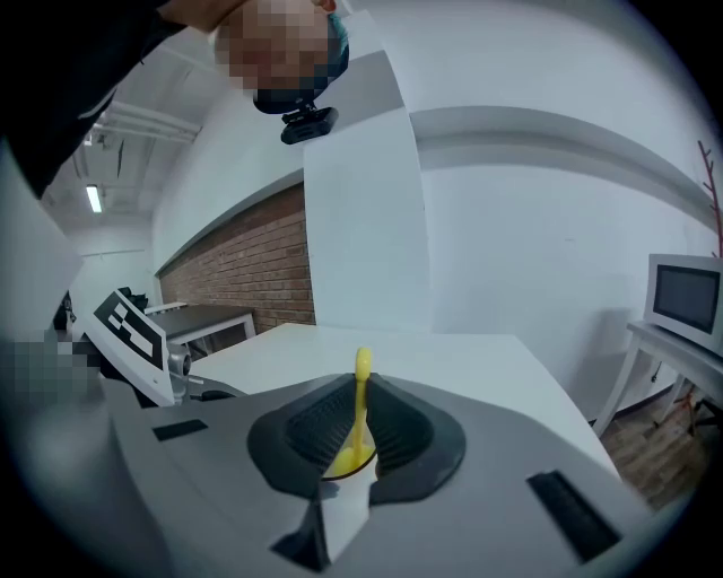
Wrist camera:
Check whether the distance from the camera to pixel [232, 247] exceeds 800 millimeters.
yes

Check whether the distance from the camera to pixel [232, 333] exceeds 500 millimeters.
yes

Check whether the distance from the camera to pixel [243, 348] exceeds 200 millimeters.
yes

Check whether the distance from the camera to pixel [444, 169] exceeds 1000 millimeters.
no

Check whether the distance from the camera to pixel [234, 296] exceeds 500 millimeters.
yes

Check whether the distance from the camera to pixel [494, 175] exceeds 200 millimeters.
yes

